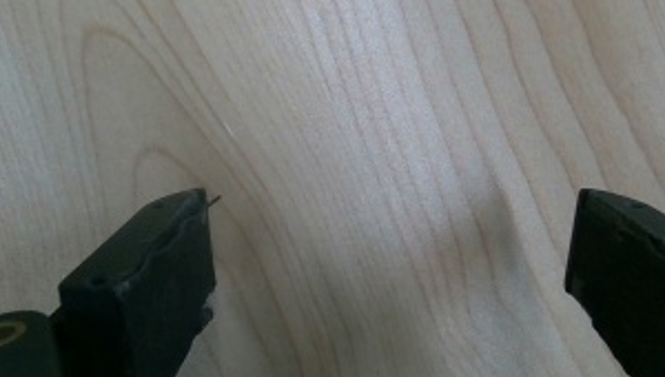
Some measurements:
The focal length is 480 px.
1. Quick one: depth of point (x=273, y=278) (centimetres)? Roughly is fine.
Somewhere near 11 cm.
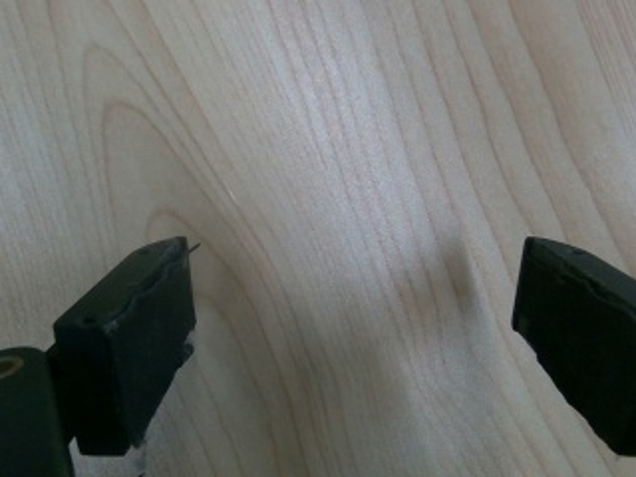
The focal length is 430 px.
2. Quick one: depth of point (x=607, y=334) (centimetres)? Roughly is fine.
Somewhere near 7 cm.
